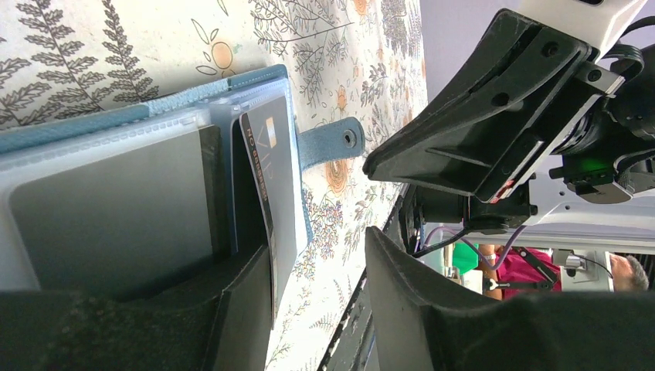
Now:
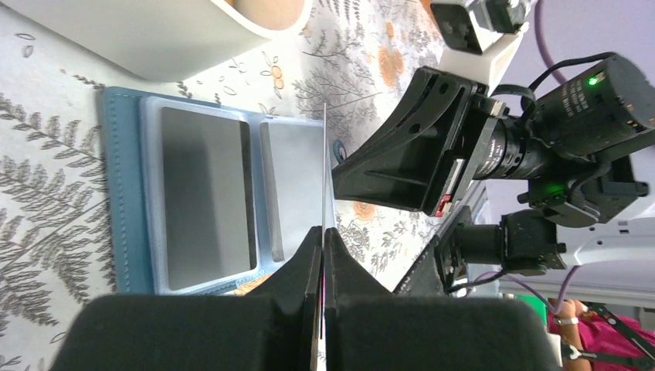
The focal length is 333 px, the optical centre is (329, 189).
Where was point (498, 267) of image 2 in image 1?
[459, 226]
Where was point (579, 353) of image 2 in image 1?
[497, 284]
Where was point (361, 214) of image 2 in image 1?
[334, 184]
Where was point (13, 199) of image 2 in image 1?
out of view
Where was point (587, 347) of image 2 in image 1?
[500, 278]
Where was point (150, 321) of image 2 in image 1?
on the gripper
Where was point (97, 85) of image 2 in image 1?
out of view
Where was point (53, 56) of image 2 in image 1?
out of view
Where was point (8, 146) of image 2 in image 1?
out of view
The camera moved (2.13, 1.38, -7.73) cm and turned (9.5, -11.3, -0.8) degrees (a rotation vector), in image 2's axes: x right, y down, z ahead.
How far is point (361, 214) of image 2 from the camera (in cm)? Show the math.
In image 1: (334, 184)
Lens distortion: small
Corrected for the turn = (334, 184) rotated by (-9.5, 11.3, 0.8) degrees = (401, 241)
Disparity in x = 401 - 361 = 40 px
Pixels from centre = 401 - 329 = 72 px
Depth = (focal length · move right - pixels from centre · move ahead) / disparity = (333 · 2.13 - 72 · (-7.73)) / 40 = (709.29 - (-556.56)) / 40 = 1265.85 / 40 = 31.6 cm
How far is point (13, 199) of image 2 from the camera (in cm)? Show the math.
In image 1: out of view, so can't triangulate
Estimated depth ≈ 11.8 cm
